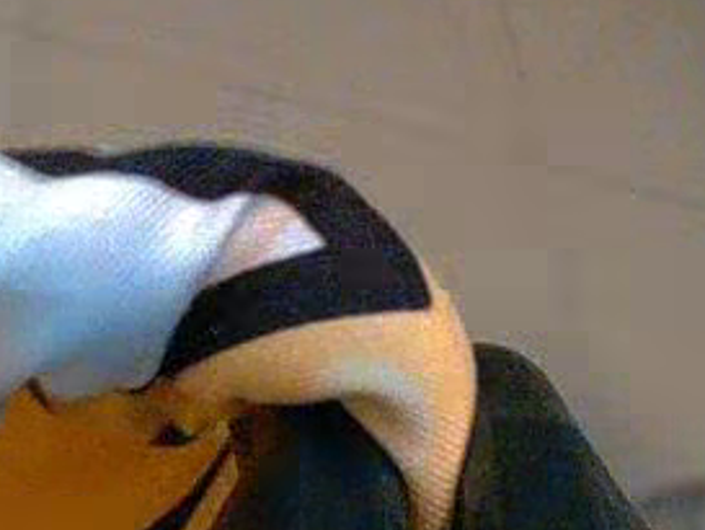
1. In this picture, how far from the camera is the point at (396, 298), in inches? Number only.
3.0
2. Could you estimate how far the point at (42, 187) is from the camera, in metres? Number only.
0.078
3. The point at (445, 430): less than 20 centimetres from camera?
yes
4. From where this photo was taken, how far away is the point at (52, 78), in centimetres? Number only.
84.8
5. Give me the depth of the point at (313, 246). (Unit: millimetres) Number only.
76
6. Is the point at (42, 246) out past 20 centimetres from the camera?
no
